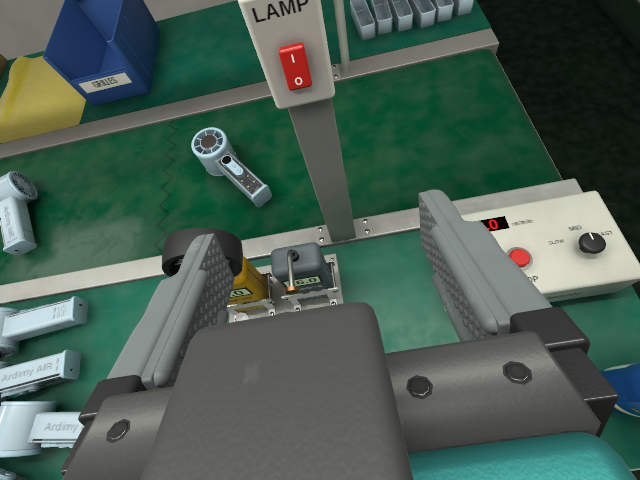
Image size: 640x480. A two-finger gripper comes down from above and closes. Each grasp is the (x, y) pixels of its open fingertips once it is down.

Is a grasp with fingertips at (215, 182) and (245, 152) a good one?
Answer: Yes

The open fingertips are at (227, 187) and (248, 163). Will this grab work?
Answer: Yes

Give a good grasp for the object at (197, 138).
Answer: [[221, 179], [243, 158]]

